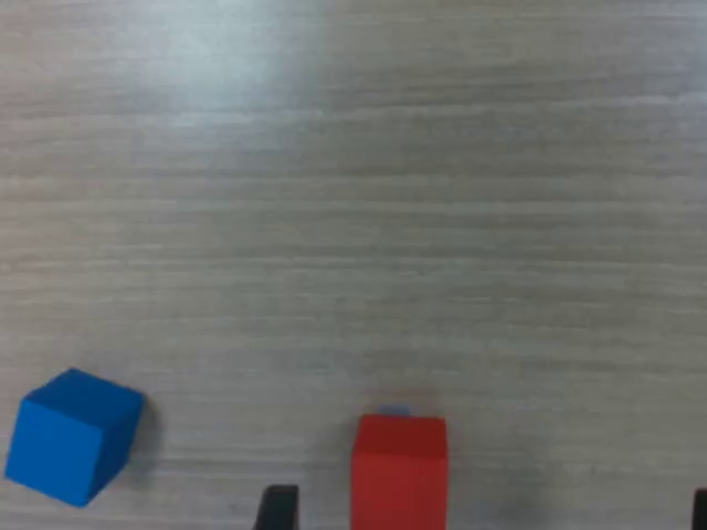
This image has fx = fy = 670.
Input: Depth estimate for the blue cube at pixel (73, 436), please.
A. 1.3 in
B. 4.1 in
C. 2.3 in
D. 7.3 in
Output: D
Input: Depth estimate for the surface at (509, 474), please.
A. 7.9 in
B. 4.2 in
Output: A
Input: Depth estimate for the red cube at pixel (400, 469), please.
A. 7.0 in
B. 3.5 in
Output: A
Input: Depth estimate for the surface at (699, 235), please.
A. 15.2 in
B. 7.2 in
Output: B
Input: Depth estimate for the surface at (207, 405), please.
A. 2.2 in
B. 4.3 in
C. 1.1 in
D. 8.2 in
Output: D
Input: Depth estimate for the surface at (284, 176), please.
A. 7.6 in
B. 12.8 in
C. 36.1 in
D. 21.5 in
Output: A
